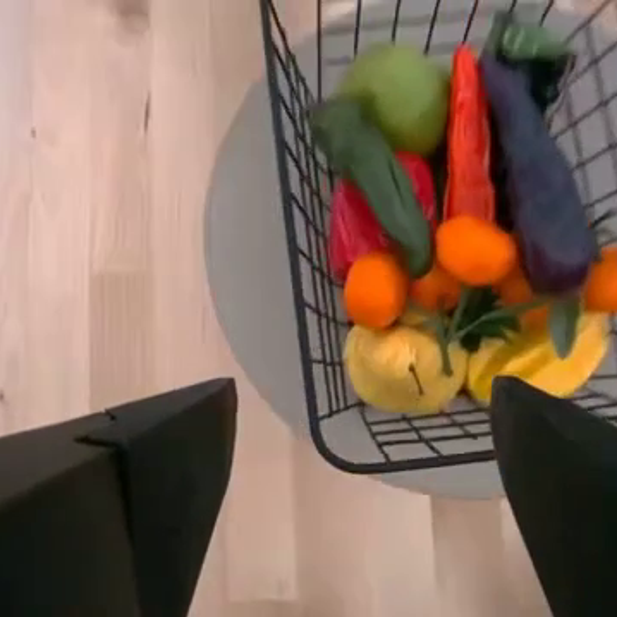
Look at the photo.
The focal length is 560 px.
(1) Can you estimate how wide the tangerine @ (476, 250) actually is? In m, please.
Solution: 0.041
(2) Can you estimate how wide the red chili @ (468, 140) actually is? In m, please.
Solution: 0.025
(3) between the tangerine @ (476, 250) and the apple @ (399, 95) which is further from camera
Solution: apple
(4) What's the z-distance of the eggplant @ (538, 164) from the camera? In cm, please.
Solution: 29.0
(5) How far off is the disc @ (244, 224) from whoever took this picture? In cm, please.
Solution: 40.9
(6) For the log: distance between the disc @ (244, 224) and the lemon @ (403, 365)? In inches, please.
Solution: 6.6
